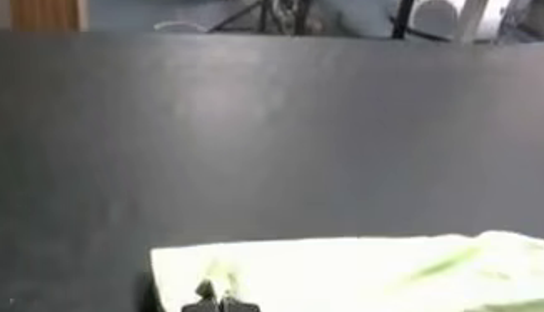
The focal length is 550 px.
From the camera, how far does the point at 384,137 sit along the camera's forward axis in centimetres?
47.5

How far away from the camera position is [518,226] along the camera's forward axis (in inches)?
15.87

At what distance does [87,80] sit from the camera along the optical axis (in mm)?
476

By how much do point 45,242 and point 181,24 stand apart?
8.485ft

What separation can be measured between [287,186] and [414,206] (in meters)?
0.090

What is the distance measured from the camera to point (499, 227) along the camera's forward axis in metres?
0.398

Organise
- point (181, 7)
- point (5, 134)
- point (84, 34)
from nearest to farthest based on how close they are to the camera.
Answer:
1. point (5, 134)
2. point (84, 34)
3. point (181, 7)

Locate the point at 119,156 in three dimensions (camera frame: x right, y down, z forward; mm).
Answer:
(-112, 0, 391)

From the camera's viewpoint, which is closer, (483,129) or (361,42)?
(483,129)

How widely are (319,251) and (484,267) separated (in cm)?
8.8

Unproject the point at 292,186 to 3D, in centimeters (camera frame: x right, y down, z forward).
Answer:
(1.4, 2.2, 39.8)

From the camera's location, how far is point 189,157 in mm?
404

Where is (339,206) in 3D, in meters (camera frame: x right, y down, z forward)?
(0.045, 0.035, 0.386)

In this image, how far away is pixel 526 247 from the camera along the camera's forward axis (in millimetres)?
331

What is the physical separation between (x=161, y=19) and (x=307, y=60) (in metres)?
2.381

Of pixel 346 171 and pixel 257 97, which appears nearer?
pixel 346 171

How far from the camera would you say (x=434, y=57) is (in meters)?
0.632

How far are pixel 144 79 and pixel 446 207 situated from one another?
27.6 cm

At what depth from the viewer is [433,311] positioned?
28.4 centimetres

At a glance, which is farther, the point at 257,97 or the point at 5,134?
the point at 257,97

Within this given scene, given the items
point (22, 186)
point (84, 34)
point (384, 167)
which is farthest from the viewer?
point (84, 34)

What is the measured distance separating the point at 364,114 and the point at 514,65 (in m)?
0.240

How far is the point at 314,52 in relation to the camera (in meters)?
0.599
